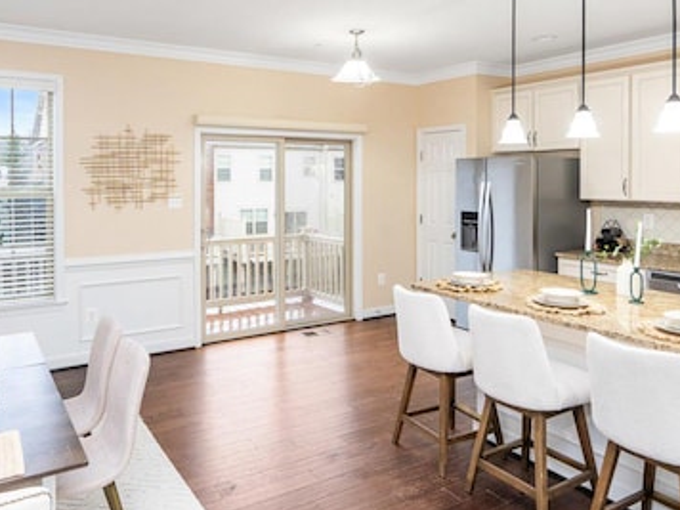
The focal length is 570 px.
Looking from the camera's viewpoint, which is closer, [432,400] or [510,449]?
[510,449]

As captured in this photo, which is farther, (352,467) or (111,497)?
(352,467)

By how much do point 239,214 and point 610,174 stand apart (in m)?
3.32

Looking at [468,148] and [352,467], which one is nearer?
[352,467]

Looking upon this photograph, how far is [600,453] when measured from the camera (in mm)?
2906

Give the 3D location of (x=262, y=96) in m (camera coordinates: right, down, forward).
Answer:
(-0.75, -1.53, 5.33)

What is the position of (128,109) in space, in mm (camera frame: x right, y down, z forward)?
(-1795, -1241, 4699)

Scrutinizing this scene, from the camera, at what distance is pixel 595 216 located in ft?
17.5

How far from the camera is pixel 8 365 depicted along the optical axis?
2500mm

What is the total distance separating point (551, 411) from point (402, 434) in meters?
1.23

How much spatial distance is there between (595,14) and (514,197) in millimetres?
1628

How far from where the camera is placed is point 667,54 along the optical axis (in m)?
4.54

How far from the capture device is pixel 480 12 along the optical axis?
12.7 feet

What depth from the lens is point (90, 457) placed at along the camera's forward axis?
7.51ft

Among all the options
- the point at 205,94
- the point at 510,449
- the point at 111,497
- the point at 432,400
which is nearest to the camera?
the point at 111,497

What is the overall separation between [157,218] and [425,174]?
2.90 metres

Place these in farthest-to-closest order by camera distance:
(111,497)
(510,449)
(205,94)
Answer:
(205,94) > (510,449) > (111,497)

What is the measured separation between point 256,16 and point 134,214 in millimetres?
2028

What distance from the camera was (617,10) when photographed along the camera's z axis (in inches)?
150

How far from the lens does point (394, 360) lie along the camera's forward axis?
4932 millimetres

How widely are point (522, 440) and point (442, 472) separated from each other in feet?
1.45

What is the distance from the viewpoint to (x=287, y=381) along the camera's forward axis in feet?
14.6

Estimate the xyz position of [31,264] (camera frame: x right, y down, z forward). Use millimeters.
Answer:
(-2448, 62, 4504)
